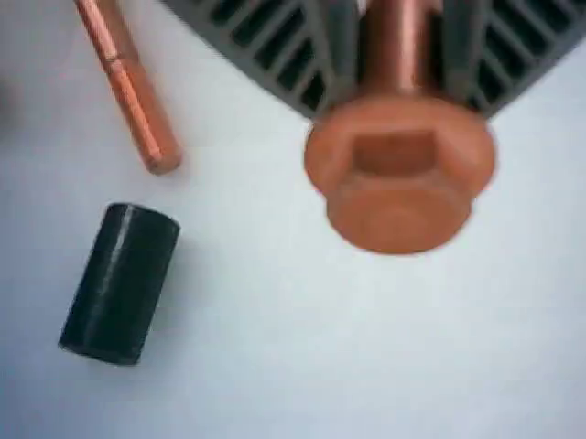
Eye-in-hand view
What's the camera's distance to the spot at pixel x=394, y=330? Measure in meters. Approx. 0.242 meters
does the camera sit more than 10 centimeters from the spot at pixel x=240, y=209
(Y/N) Y
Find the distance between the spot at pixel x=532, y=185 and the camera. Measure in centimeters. Approx. 21.6 centimeters
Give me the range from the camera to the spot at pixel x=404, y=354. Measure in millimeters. Approx. 245 millimeters
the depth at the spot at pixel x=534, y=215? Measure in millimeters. Approx. 220 millimeters
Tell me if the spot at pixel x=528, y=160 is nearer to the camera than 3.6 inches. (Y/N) N
